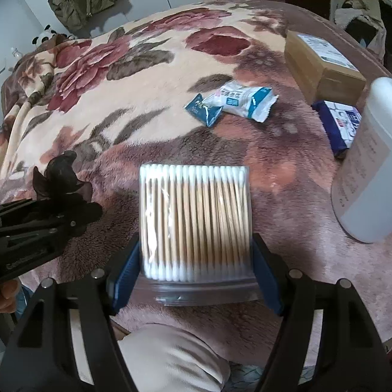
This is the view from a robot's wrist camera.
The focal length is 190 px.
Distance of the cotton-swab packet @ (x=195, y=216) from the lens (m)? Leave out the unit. 0.103
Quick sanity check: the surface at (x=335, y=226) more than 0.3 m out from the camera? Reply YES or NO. NO
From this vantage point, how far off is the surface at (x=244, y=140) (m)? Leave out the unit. 0.217
